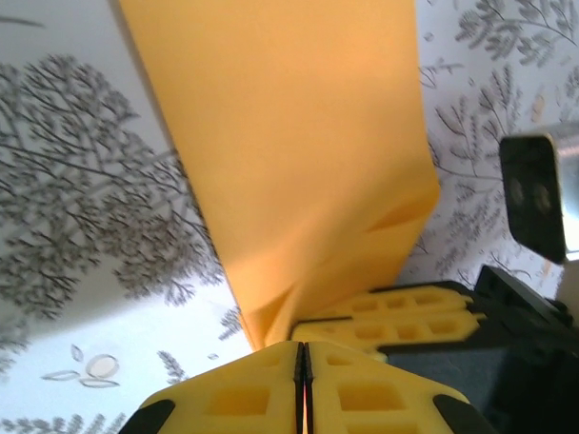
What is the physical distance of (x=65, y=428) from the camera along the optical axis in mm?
101

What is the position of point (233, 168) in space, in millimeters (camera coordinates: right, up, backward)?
(-16, 14, -107)

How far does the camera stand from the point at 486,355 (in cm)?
10.3

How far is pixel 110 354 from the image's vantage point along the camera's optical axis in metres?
0.103

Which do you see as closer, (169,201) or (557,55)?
(169,201)

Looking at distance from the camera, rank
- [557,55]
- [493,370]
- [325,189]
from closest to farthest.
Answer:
[493,370], [325,189], [557,55]

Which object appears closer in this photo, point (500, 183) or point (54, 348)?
point (54, 348)

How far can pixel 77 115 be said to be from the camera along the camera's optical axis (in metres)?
0.082

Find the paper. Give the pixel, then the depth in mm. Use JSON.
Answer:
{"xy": [294, 154], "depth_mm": 117}

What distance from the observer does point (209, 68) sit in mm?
95

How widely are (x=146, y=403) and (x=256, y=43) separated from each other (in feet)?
0.290

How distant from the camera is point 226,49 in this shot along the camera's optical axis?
0.316ft

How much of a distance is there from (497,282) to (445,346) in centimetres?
6.1

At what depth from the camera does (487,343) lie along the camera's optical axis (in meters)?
0.105

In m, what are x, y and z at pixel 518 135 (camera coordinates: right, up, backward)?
(0.077, 0.027, -0.123)

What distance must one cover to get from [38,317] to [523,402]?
0.136 m

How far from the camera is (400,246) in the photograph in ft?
0.507

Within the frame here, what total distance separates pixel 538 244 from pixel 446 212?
0.184 ft
